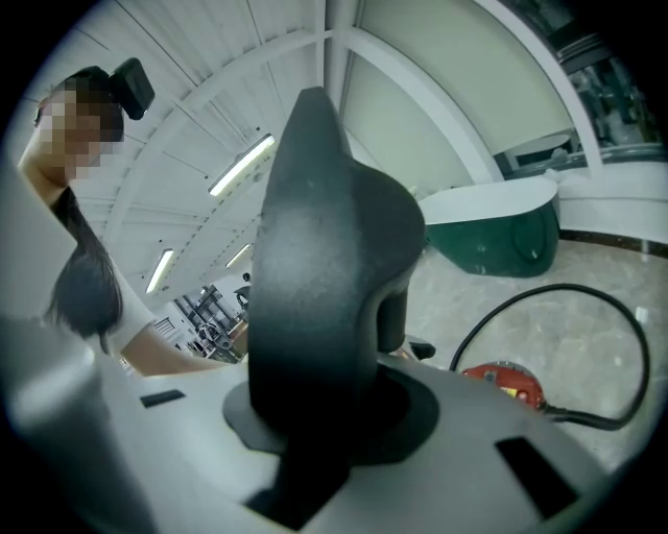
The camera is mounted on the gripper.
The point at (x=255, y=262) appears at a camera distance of 6.3 centimeters.
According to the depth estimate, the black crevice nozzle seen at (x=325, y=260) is 6.3 centimeters from the camera.
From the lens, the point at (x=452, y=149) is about 106.5 centimeters away.
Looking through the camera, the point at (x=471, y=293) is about 94.8 centimeters away.
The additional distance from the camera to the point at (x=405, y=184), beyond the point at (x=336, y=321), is 198.4 centimeters.
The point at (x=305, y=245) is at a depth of 6.4 centimeters.
